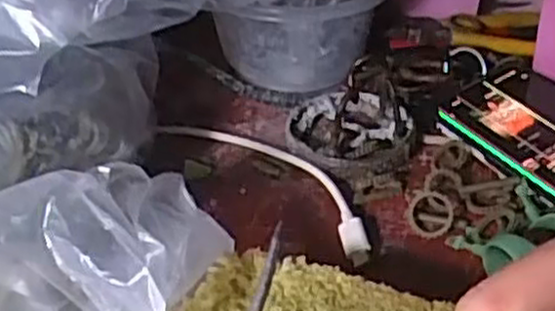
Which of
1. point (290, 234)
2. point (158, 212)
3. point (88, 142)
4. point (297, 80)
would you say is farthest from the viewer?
point (297, 80)

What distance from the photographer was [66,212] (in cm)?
26.3

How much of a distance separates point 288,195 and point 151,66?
90mm

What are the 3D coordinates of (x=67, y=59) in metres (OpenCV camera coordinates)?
(-0.085, -0.040, 0.337)

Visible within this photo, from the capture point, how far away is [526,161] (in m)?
0.390

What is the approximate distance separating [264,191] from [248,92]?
0.079 meters

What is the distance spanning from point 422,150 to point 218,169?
111mm

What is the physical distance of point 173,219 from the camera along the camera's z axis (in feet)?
0.954

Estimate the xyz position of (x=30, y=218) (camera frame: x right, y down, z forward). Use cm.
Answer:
(-7.6, 2.0, 26.1)

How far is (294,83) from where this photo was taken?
0.457 metres

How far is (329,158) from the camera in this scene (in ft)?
1.288

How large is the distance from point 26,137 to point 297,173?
0.466 ft

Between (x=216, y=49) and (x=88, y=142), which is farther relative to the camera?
(x=216, y=49)

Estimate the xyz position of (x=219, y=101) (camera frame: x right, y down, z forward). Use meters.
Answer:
(-0.032, -0.031, 0.453)

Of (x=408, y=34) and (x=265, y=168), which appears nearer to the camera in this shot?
(x=265, y=168)

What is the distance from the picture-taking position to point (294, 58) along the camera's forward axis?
1.441 ft

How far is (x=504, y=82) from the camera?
45.3 centimetres

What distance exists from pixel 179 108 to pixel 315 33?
90 mm

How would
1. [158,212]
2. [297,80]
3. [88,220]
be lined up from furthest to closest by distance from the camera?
[297,80] > [158,212] > [88,220]

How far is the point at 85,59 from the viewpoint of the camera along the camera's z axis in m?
0.344

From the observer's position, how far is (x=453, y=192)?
38.1 centimetres

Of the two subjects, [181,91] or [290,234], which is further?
[181,91]

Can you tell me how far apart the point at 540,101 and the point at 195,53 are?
8.05 inches
